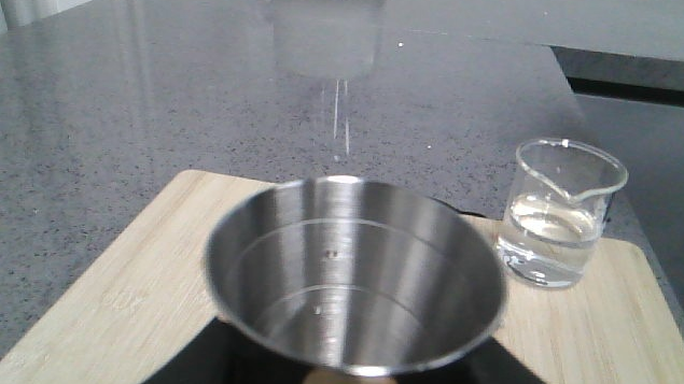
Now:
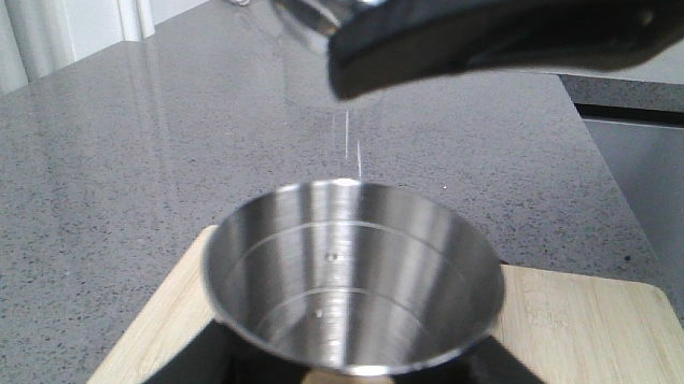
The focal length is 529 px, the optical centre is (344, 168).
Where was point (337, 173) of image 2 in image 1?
[321, 129]
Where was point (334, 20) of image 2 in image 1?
moved
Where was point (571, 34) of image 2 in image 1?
moved
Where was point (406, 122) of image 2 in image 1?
[394, 84]
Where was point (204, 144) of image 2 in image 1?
[185, 96]
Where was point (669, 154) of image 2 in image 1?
[657, 132]
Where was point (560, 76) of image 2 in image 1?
[552, 48]
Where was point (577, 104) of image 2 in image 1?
[568, 77]
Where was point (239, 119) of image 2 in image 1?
[224, 75]
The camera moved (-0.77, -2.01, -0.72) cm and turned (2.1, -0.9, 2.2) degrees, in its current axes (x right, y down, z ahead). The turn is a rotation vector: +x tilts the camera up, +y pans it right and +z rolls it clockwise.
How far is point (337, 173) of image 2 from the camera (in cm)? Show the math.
Same point in image 1: (321, 129)
Lens distortion: small
Corrected for the turn = (321, 129) rotated by (-2.1, 0.9, -2.2) degrees = (328, 149)
Shift in y = 149 - 173 = -24 px
Pixels from centre = 149 - 168 = -19 px
Depth = (focal length × move down - pixels from centre × move ahead) / shift = (529 × (-2.01) - (-19) × (-0.72)) / (-24) = (-1063.29 - 13.68) / (-24) = -1076.97 / (-24) = 44.9 cm
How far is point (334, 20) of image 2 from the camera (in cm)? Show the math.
Same point in image 1: it moved, so can't triangulate
Depth ≈ 10.5 cm
